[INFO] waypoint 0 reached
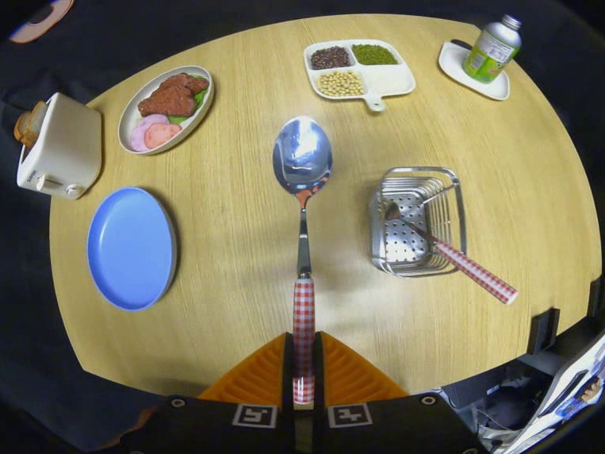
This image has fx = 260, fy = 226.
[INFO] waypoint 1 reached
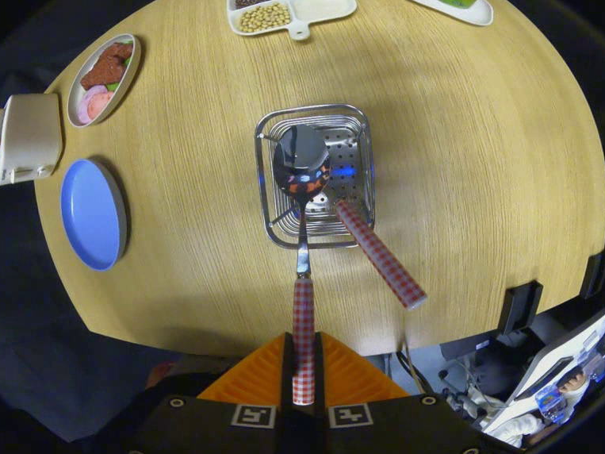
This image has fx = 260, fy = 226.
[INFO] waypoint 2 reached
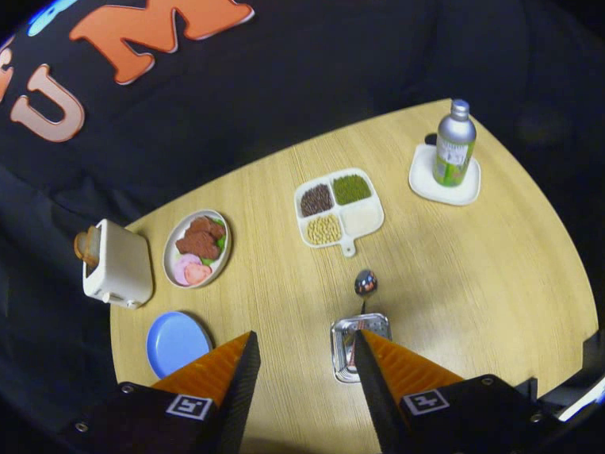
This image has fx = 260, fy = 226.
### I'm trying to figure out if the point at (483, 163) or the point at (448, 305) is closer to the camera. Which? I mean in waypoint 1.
point at (483, 163)

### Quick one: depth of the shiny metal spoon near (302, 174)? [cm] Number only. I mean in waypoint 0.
16.6

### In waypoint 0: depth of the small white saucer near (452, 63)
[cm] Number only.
31.1

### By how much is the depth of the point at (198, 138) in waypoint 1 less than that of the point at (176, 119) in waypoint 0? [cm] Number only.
8.2

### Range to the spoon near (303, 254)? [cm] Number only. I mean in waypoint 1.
16.3

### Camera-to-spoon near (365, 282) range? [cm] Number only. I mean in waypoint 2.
39.9

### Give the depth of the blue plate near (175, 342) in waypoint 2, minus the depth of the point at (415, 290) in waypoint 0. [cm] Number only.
17.3

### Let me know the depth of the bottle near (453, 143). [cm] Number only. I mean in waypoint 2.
33.2

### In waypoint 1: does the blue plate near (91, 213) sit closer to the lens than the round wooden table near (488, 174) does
Nope.

